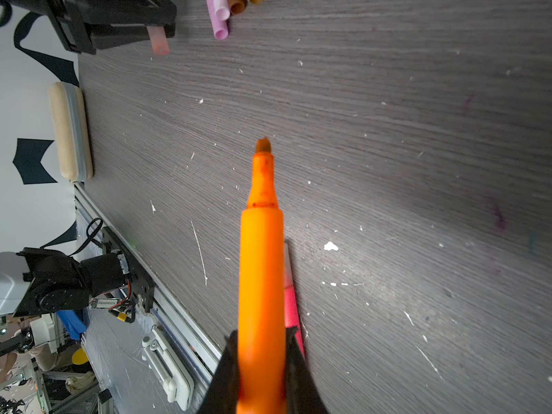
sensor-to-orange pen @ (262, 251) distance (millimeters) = 73
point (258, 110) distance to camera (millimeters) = 205
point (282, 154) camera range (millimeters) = 196
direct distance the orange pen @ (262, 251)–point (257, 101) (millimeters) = 165
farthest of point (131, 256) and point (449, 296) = point (131, 256)
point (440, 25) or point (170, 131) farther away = point (170, 131)
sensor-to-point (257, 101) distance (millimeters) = 204
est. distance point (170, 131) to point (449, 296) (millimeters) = 312
